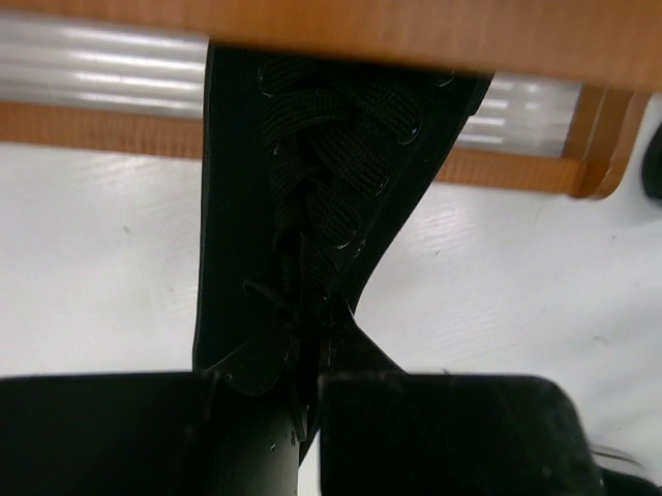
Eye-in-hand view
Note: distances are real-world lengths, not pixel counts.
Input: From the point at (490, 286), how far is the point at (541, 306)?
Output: ~0.043m
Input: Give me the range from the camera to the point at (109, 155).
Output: ~0.225m
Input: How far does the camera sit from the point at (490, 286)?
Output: ~0.273m
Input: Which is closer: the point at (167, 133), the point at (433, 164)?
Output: the point at (433, 164)
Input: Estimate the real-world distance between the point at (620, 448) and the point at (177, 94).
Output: ~0.424m
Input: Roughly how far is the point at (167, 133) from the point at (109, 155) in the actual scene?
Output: ~0.046m
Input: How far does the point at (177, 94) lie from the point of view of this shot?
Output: ~0.214m
